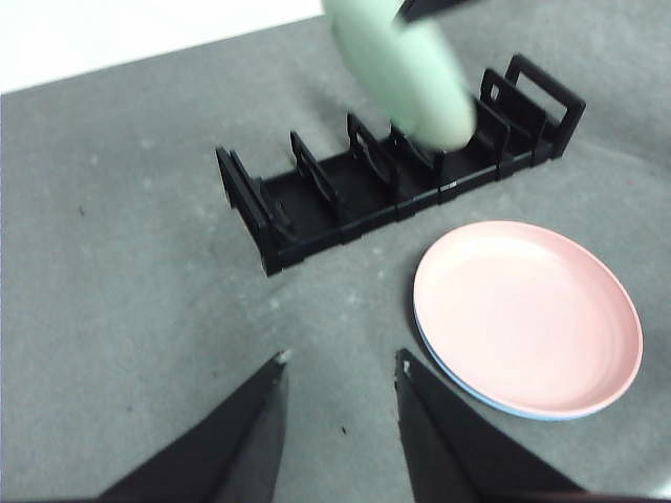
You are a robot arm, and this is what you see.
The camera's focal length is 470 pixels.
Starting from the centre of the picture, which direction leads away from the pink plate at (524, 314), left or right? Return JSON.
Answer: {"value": "left"}
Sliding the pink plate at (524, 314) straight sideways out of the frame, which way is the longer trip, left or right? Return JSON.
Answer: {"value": "left"}
